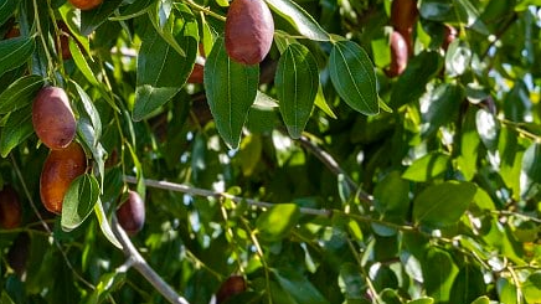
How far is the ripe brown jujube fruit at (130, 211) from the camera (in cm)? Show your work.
Edges: (130, 190), (130, 237)
Actual size ~ 2.4 cm
Size in the image = 237 - 190 = 47 px
Focal length ~ 3310 px
Distance = focal length * actual size / size in the image = 3310 * 2.4 / 47 = 169.0 cm
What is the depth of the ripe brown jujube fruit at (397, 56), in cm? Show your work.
Edges: (398, 31), (395, 77)
Actual size ~ 2.6 cm
Size in the image = sqrt((398 - 395)**2 + (77 - 31)**2) = 46 px
Distance = focal length * actual size / size in the image = 3310 * 2.6 / 46 = 187.1 cm
